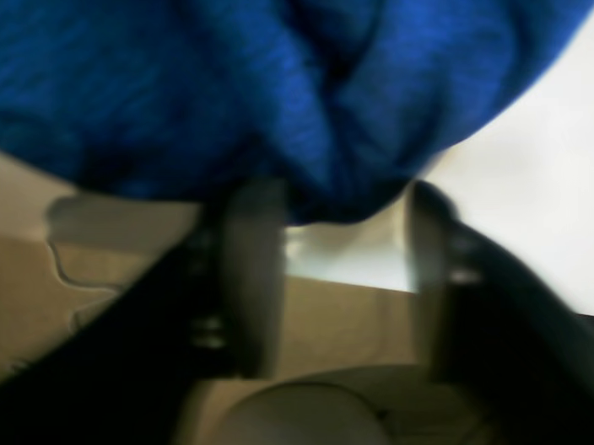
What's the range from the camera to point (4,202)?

Approx. 12.1 centimetres

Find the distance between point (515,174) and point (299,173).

Approx. 7.7 centimetres

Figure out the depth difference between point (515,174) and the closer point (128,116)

Approx. 4.0 centimetres

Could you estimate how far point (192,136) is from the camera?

Approx. 10.4 centimetres

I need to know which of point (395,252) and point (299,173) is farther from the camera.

Point (395,252)

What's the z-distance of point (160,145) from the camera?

Approx. 10.5 centimetres

